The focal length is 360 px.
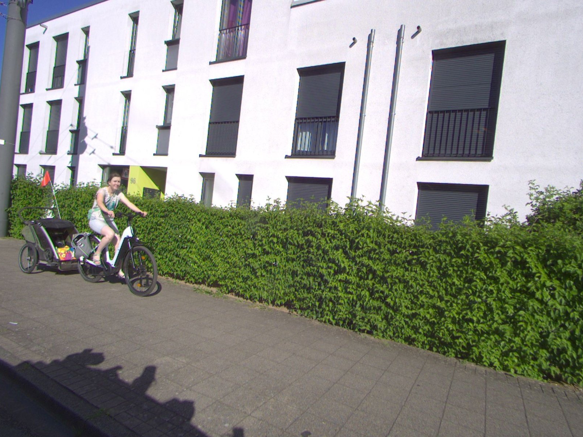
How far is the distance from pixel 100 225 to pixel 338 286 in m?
3.88

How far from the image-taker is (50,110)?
17.0 m

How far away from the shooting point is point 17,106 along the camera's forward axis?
400 inches

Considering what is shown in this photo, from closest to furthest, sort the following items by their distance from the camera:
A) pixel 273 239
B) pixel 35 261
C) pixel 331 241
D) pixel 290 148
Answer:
pixel 331 241 < pixel 273 239 < pixel 35 261 < pixel 290 148

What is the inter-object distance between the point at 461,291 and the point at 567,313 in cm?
101

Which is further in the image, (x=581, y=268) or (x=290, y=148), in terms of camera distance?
(x=290, y=148)

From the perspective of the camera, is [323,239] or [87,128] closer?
[323,239]

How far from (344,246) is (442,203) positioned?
13.0 feet

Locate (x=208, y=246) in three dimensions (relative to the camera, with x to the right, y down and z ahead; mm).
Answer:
(-1466, 479, 6380)

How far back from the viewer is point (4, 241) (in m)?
9.52

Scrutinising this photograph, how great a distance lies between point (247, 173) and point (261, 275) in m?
5.28

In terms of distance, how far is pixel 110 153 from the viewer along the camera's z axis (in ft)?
46.0

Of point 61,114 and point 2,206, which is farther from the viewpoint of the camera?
point 61,114

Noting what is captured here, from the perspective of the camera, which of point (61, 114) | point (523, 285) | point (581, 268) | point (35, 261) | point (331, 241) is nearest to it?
point (581, 268)

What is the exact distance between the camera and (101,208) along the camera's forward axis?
573cm

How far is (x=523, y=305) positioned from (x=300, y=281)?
9.13 feet

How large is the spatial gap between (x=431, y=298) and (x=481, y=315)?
579mm

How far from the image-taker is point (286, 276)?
5.54 meters

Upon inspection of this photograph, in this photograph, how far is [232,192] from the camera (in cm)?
1078

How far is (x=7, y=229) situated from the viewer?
33.3ft

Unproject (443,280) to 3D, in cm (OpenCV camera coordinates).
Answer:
(183, 72, 427)

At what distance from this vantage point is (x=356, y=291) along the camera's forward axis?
15.8 feet

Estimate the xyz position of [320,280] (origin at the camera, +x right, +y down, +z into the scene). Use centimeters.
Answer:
(42, 87, 514)
